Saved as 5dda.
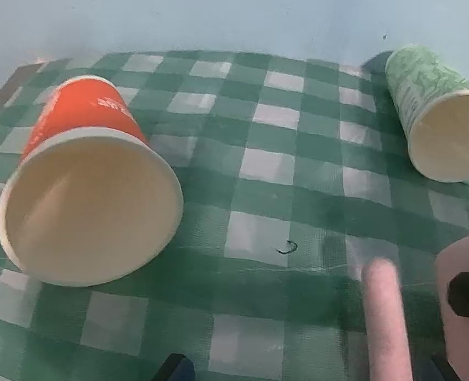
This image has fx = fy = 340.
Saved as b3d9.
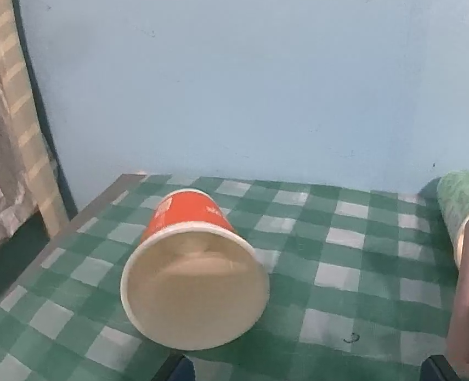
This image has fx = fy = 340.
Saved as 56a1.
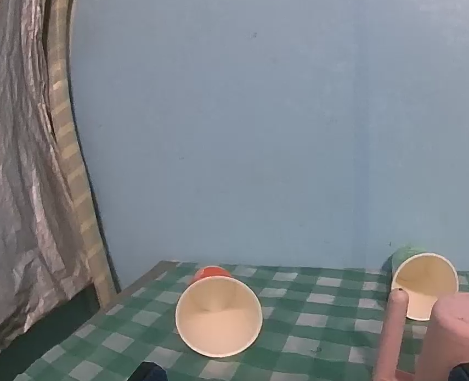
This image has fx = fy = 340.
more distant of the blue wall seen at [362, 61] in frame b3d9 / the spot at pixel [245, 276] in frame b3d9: the blue wall seen at [362, 61] in frame b3d9
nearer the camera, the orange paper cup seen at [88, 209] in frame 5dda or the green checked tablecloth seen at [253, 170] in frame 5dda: the orange paper cup
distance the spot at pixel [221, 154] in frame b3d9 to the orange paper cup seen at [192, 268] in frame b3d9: 23 centimetres
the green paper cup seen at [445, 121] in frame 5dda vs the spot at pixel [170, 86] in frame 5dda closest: the green paper cup seen at [445, 121] in frame 5dda
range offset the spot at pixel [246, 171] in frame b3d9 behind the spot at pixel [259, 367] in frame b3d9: 24 centimetres
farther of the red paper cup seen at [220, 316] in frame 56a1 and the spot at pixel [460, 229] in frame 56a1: the spot at pixel [460, 229] in frame 56a1
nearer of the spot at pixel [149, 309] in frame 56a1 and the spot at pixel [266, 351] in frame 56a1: the spot at pixel [266, 351] in frame 56a1
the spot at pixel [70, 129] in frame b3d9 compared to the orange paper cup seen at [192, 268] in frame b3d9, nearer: the orange paper cup seen at [192, 268] in frame b3d9
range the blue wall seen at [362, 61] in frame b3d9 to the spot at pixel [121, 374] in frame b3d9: 36 centimetres
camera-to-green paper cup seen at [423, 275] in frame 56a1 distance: 36 centimetres
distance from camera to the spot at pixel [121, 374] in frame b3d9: 19 centimetres
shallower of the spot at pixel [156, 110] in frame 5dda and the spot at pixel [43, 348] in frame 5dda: the spot at pixel [43, 348] in frame 5dda
